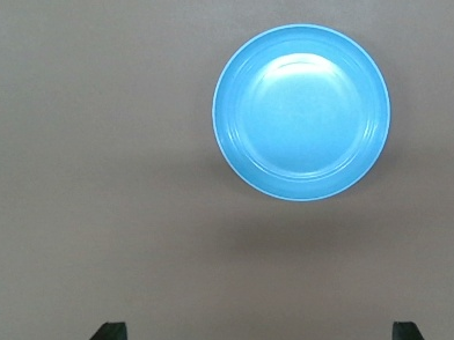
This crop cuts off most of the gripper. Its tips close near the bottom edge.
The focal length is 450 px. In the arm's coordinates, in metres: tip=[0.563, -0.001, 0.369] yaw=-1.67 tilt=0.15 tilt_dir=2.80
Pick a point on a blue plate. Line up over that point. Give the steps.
Blue plate: at (300, 111)
Spot straight below the gripper: (291, 143)
Error right in the picture ≈ 0.011 m
Error up in the picture ≈ 0.037 m
Picture right, in the arm's axes = (cos(yaw), sin(yaw)) = (cos(-1.67), sin(-1.67)) = (-0.099, -0.995)
Picture up, in the arm's axes = (-sin(yaw), cos(yaw)) = (0.995, -0.099)
Move = error right × picture right + error up × picture up = 0.011 × (-0.099, -0.995) + 0.037 × (0.995, -0.099) = (0.036, -0.015) m
New position = tip + move = (0.563, -0.001) + (0.036, -0.015) = (0.599, -0.016) m
Distance to move = √(0.036² + (-0.015)²) = 0.039 m
Lined up before the move (within 0.02 m)? 0.039 ≥ 0.02, so no
